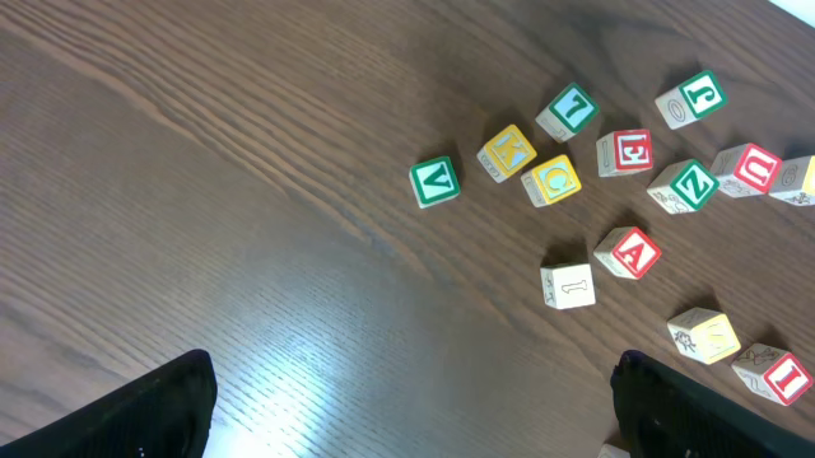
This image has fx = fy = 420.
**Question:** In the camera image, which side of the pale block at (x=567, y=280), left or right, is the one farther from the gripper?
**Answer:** right

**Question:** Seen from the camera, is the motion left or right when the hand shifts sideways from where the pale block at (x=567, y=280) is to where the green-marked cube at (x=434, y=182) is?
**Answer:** left

